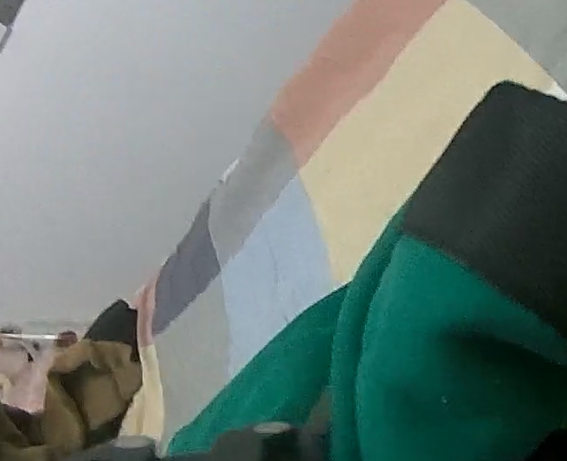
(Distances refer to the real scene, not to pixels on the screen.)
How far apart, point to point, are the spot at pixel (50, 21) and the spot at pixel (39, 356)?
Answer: 1.082 m
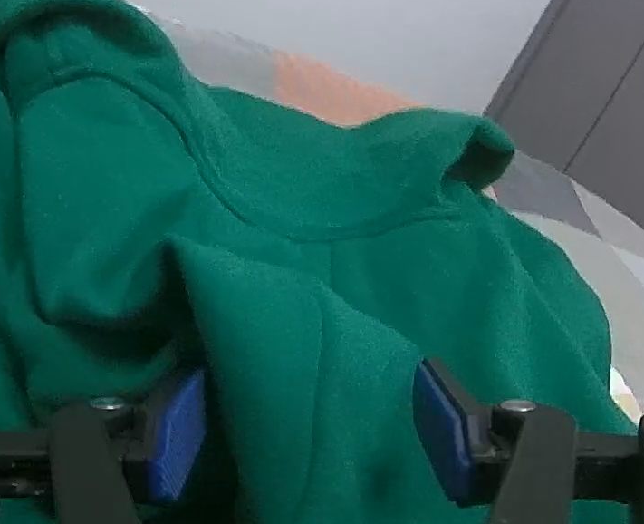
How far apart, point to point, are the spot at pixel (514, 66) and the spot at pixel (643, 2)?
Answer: 0.461 m
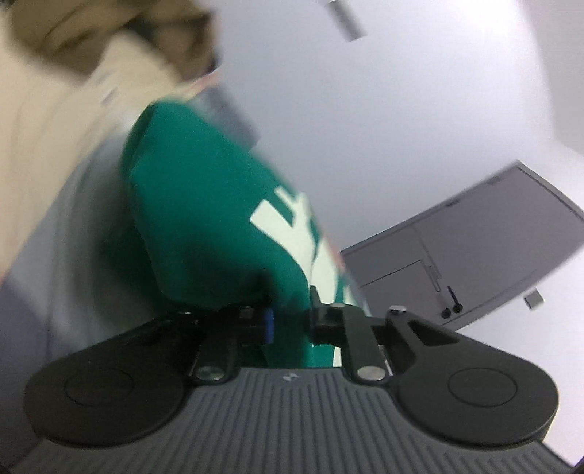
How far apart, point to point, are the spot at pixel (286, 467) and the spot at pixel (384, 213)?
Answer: 1.898 m
